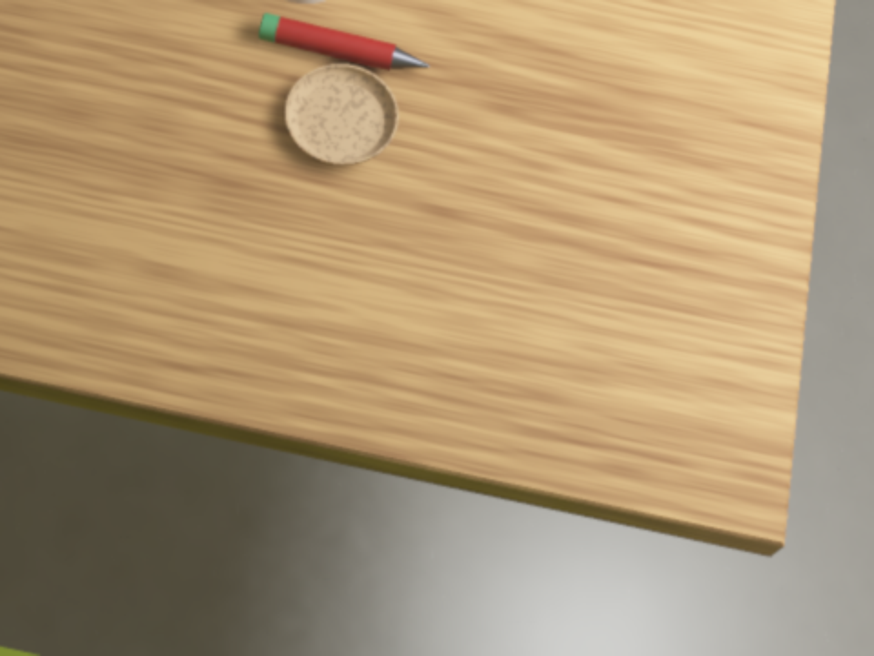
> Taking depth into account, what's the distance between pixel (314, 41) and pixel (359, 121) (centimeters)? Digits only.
6
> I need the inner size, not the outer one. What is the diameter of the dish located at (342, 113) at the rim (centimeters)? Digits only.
7
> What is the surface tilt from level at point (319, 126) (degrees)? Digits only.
0
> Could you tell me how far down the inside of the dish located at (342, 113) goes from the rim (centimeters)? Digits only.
1
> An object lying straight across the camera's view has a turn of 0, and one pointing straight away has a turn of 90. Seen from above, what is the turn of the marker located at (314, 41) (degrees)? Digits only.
12
